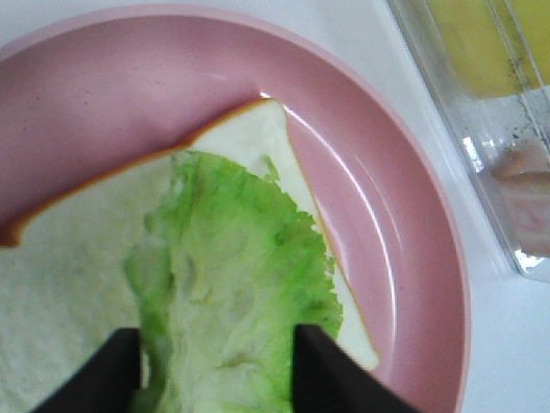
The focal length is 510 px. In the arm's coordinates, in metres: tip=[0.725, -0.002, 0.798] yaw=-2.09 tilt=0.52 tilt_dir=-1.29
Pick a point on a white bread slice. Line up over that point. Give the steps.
White bread slice: pixel (41, 302)
Where the gripper would land: (165, 331)
Offset right in the picture ≈ -0.035 m
Offset up in the picture ≈ 0.010 m
Picture right, in the arm's axes = (cos(yaw), sin(yaw)) = (cos(-2.09), sin(-2.09)) = (-0.496, -0.868)
Picture up, in the arm's axes = (-sin(yaw), cos(yaw)) = (0.868, -0.496)
Move = offset right * picture right + offset up * picture up = -0.035 * (-0.496, -0.868) + 0.010 * (0.868, -0.496) = (0.026, 0.025) m
Goal = tip + move = (0.725, -0.002) + (0.026, 0.025) = (0.751, 0.023) m
Distance to move = sqrt(0.026^2 + 0.025^2) = 0.036 m
Lined up before the move (within 0.02 m)? 0.036 >= 0.02, so no
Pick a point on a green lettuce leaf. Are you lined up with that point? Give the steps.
Green lettuce leaf: pixel (227, 314)
Where the gripper would land: (165, 331)
Offset right in the picture ≈ 0.021 m
Offset up in the picture ≈ 0.003 m
Picture right, in the arm's axes = (cos(yaw), sin(yaw)) = (cos(-2.09), sin(-2.09)) = (-0.496, -0.868)
Picture up, in the arm's axes = (-sin(yaw), cos(yaw)) = (0.868, -0.496)
Move = offset right * picture right + offset up * picture up = 0.021 * (-0.496, -0.868) + 0.003 * (0.868, -0.496) = (-0.008, -0.020) m
Goal = tip + move = (0.725, -0.002) + (-0.008, -0.020) = (0.717, -0.022) m
Distance to move = sqrt((-0.008)^2 + (-0.020)^2) = 0.022 m
Lined up (within 0.02 m)? 0.022 >= 0.02, so no
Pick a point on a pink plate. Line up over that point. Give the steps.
Pink plate: pixel (93, 104)
Where the gripper would land: (165, 331)
Offset right in the picture ≈ -0.019 m
Offset up in the picture ≈ 0.071 m
Picture right, in the arm's axes = (cos(yaw), sin(yaw)) = (cos(-2.09), sin(-2.09)) = (-0.496, -0.868)
Picture up, in the arm's axes = (-sin(yaw), cos(yaw)) = (0.868, -0.496)
Move = offset right * picture right + offset up * picture up = -0.019 * (-0.496, -0.868) + 0.071 * (0.868, -0.496) = (0.071, -0.019) m
Goal = tip + move = (0.725, -0.002) + (0.071, -0.019) = (0.796, -0.021) m
Distance to move = sqrt(0.071^2 + (-0.019)^2) = 0.073 m
Lined up before the move (within 0.02 m)? 0.073 >= 0.02, so no
